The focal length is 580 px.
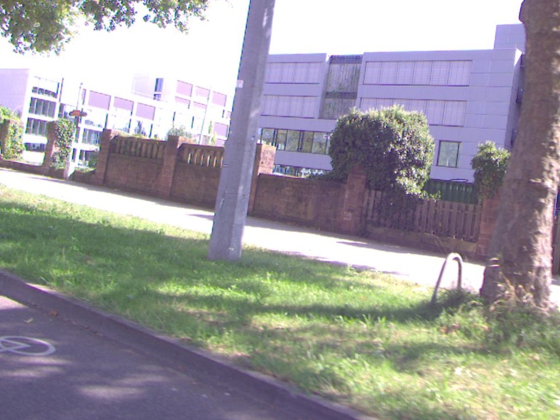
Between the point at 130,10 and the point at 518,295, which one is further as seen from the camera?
the point at 130,10

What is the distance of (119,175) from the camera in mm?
27123

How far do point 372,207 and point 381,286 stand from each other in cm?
872

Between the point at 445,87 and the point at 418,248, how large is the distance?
40.9 m

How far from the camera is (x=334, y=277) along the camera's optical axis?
9.38 m

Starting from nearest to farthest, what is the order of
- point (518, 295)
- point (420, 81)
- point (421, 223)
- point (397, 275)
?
point (518, 295) < point (397, 275) < point (421, 223) < point (420, 81)

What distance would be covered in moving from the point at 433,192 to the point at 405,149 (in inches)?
129

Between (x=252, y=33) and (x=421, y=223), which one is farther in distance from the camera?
(x=421, y=223)

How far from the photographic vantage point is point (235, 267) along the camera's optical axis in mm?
9215

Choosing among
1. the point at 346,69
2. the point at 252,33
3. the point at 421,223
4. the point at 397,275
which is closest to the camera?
the point at 252,33

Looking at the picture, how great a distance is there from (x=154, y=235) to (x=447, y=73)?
47.9 meters

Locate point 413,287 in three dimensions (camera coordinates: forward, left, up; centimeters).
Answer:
(972, -225, -127)

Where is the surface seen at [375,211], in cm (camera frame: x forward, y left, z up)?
(1766, -294, -6)

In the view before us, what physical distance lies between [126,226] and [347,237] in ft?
23.2

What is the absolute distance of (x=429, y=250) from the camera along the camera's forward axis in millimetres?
16325

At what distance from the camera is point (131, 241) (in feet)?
34.8

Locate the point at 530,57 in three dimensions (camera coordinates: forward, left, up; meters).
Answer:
(6.20, -2.82, 1.67)

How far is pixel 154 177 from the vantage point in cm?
2551

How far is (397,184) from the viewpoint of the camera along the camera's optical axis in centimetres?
1727

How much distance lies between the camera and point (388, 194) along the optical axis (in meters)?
17.3

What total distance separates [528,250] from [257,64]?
5353mm

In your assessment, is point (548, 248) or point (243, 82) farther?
point (243, 82)

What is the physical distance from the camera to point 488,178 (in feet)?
49.7
